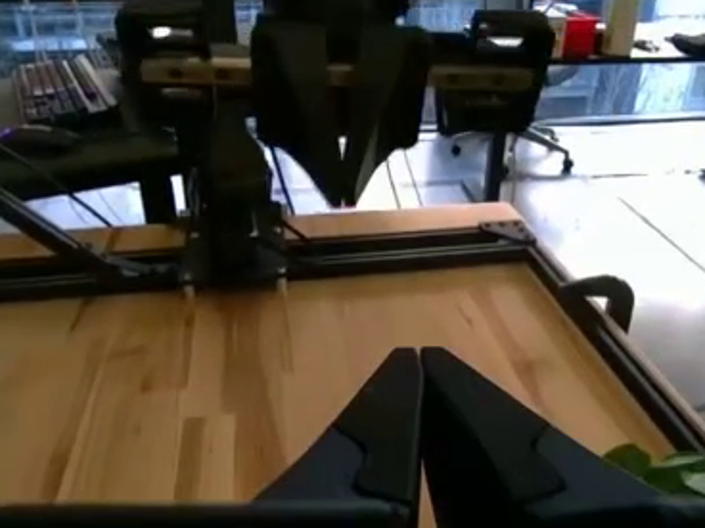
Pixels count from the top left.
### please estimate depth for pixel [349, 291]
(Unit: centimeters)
73.4 cm or so.

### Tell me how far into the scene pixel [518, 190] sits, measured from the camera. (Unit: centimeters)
About 328.0 cm.

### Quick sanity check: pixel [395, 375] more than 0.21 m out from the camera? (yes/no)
No

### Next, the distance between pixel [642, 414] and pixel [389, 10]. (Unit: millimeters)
Looks like 448 mm.

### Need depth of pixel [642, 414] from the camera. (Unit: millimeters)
Around 551 mm.

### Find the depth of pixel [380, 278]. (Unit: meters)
Estimated at 0.760 m.

